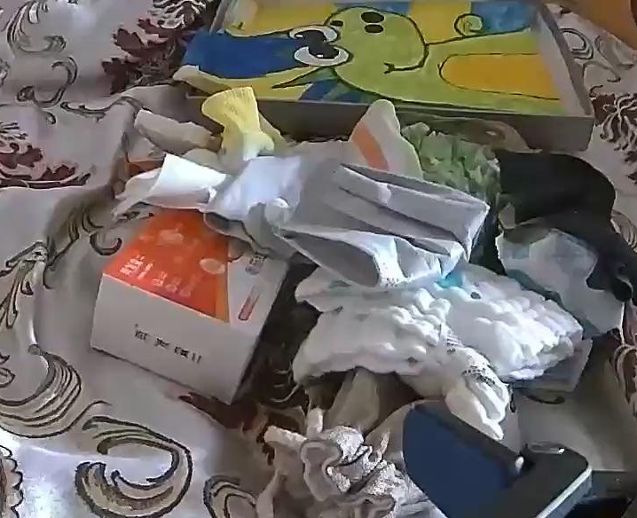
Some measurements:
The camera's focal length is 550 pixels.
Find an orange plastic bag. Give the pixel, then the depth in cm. Orange plastic bag not found
Can you estimate how far the point at x=452, y=148 is from the orange-white carton at pixel x=182, y=295? Approx. 22.0 cm
Report the depth value at the point at x=104, y=341. Approx. 25.7 cm
